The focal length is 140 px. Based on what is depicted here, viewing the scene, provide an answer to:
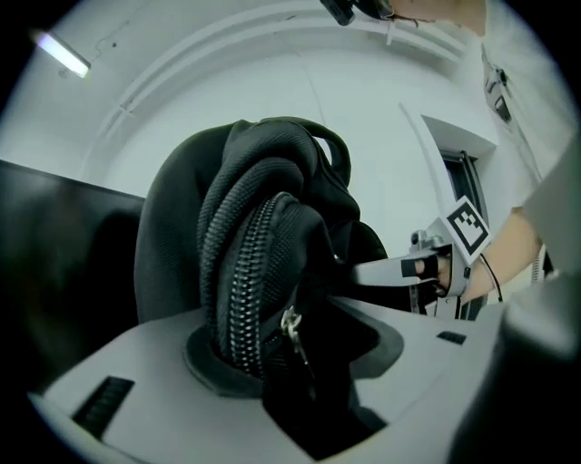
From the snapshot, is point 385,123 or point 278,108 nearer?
point 385,123

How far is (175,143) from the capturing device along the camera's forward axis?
70.8 centimetres

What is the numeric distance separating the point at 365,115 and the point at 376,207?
0.513 meters

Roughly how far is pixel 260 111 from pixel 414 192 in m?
0.904

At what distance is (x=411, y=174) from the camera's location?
485mm

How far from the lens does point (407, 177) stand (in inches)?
19.23

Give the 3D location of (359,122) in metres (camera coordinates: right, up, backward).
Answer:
(0.332, 0.543, -0.543)

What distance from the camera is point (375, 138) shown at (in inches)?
20.64

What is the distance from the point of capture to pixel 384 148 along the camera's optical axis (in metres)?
0.514

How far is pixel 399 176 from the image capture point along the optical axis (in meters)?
0.494

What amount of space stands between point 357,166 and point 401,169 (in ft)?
0.718

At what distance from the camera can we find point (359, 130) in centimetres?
53.9

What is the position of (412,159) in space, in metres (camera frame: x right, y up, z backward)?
(0.573, 0.340, -0.488)

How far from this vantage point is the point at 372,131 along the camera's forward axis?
52.9 cm

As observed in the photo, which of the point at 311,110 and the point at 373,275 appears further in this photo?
the point at 311,110

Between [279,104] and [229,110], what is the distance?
1.120 ft

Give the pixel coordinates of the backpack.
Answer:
(263,227)

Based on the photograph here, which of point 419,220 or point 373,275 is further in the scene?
point 419,220
